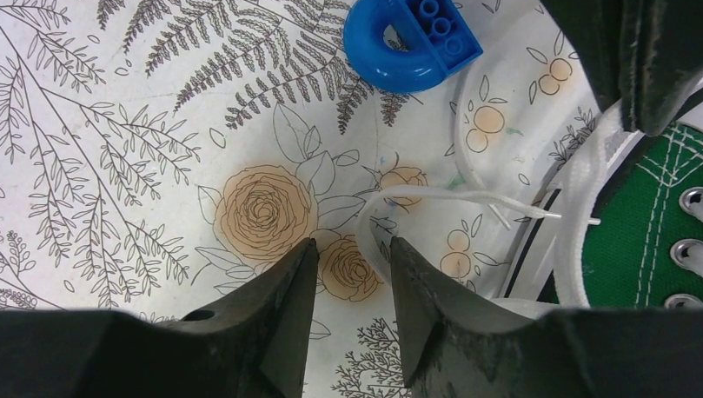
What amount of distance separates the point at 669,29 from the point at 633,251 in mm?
85

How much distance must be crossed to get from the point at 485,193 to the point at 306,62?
0.090m

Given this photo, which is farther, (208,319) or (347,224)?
(347,224)

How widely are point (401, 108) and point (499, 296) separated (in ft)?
0.286

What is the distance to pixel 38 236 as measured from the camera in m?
0.150

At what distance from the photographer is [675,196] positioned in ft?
0.390

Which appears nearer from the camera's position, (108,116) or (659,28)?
(659,28)

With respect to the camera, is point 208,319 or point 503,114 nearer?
point 208,319

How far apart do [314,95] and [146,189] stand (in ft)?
0.254

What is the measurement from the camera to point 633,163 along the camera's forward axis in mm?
127

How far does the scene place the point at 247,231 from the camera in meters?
0.152

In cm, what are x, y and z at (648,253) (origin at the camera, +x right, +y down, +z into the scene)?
(9.6, 1.8, 11.9)

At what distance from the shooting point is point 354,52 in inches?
5.60

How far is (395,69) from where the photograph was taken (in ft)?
0.450

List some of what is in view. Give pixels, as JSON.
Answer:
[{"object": "loose strand", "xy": [362, 231]}]

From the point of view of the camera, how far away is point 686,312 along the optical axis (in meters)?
0.034

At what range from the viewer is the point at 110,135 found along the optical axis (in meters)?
0.150

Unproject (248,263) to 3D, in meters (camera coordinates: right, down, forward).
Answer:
(-0.042, 0.026, 0.152)
